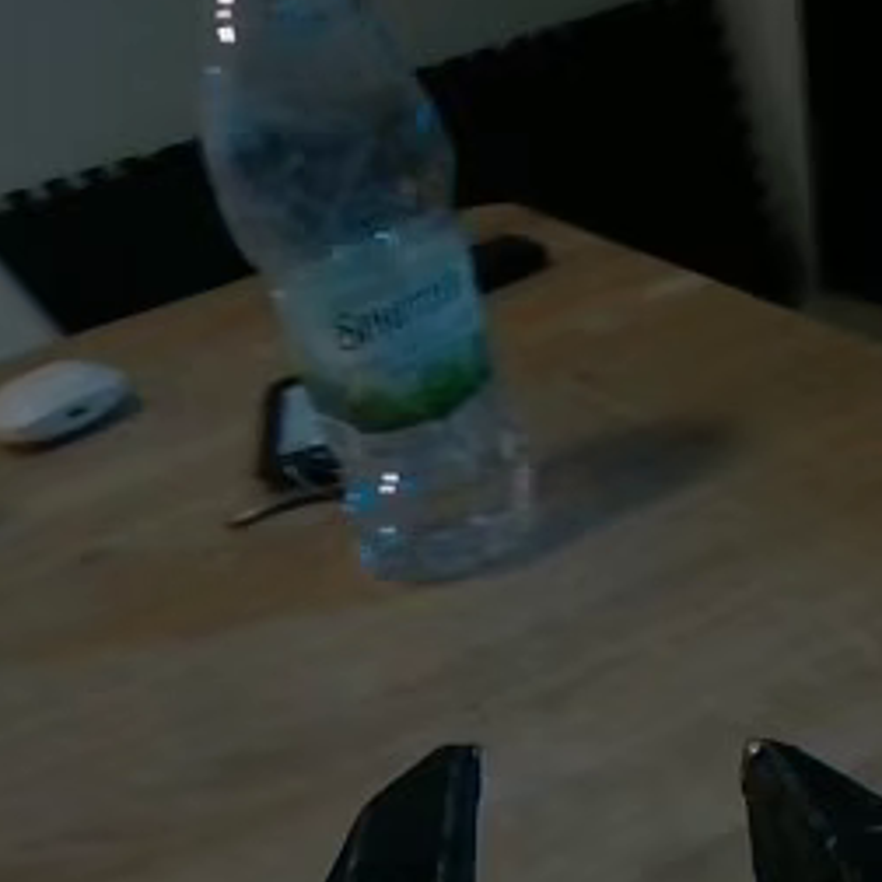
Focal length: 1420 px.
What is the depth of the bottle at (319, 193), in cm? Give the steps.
Actual size ≈ 6.6 cm
Edge pixels: (233, 228), (447, 142)
Size in pixels = sqrt((447 - 233)^2 + (228 - 142)^2) = 231 px
Distance from the camera = focal length * actual size / size in pixels = 1420 * 6.6 / 231 = 40.6 cm
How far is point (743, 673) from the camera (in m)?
0.388
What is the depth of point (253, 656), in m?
0.443
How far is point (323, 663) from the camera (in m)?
0.433
